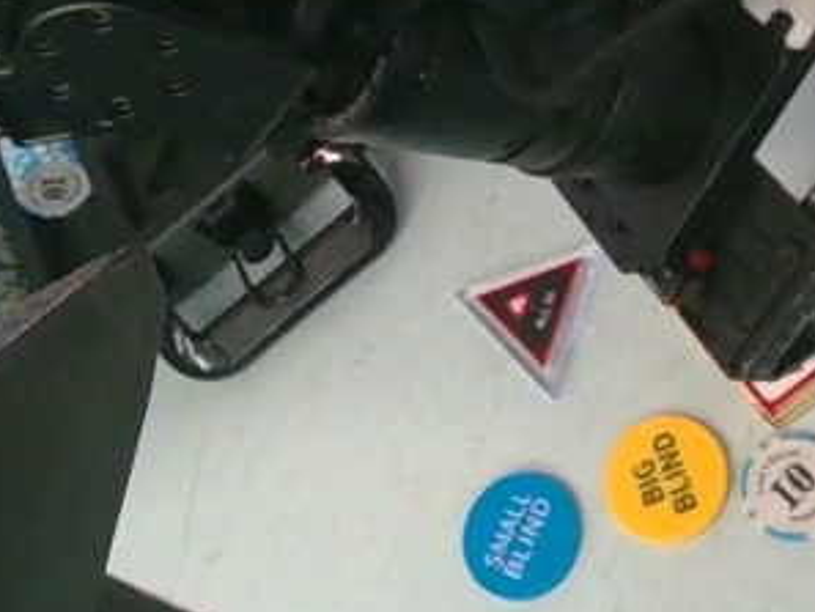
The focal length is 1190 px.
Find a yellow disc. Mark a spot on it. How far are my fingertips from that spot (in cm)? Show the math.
Where the fingertips would meet: pixel (482, 275), depth ≈ 14.9 cm
Yellow disc: pixel (668, 467), depth ≈ 46.2 cm
Forward = object depth - fingertip depth = 46.2 - 14.9 = 31.3 cm
Right of the fingertips ≈ 6.9 cm
Down from the fingertips ≈ 11.1 cm
Total distance = sqrt(forward^2 + right^2 + down^2) = sqrt(31.3^2 + 6.9^2 + 11.1^2) = 33.9 cm
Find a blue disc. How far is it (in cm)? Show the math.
Position in the image: (522, 536)
Edges: (522, 473), (522, 599)
Span in the image = 599 - 473 = 126 px
True span ≈ 4.9 cm
Distance = focal length * true span / span in the image = 1190 * 4.9 / 126 = 46.3 cm
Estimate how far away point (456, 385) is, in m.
0.528
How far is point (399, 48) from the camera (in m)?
0.259
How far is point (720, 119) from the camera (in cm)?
31.9
